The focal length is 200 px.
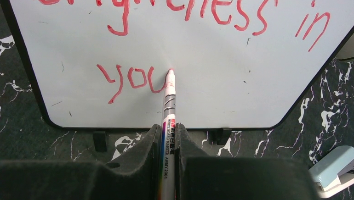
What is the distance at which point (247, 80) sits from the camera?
8.59 inches

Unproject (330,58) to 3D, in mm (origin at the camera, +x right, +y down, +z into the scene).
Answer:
(165, -45, 211)

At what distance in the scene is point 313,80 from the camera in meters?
0.229

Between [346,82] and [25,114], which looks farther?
[346,82]

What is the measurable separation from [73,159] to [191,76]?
17.3 centimetres

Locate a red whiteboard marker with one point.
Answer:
(169,121)

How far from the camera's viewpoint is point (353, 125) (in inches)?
14.63

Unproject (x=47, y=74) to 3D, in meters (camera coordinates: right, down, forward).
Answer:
(-0.115, -0.023, 0.177)

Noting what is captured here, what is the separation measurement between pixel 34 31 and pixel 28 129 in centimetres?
13.6

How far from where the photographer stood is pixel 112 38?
0.165m

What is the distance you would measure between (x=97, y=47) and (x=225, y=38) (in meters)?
0.111

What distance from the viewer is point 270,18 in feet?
0.561

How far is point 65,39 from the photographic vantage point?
15.9 centimetres

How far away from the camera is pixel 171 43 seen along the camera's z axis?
17.7 centimetres

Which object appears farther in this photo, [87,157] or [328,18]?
[87,157]

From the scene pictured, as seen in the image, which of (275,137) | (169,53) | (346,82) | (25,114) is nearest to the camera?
(169,53)

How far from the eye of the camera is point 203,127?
26.1 centimetres

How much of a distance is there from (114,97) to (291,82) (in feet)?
0.647
